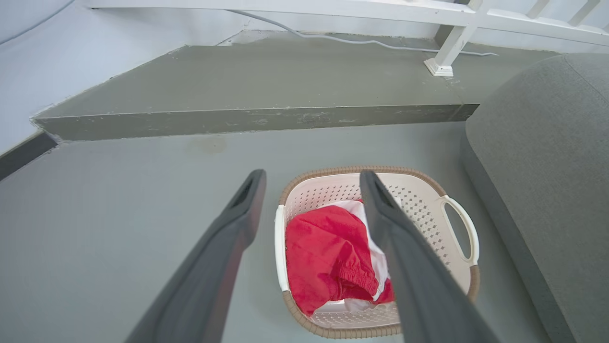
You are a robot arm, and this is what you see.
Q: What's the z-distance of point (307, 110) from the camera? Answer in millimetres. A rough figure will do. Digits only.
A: 574
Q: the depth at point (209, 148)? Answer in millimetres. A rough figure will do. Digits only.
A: 559
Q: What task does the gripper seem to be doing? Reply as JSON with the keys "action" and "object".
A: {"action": "picking up or placing", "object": "cloth items in a basket"}
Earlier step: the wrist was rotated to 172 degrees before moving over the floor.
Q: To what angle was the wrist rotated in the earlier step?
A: The wrist was rotated to 172 degrees.
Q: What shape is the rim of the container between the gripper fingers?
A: A rounded rectangle
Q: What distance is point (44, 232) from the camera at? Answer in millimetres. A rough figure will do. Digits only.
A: 418
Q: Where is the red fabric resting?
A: The red fabric is in the light-coloured basket on the floor.
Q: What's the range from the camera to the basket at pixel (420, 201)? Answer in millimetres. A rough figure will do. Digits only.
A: 446
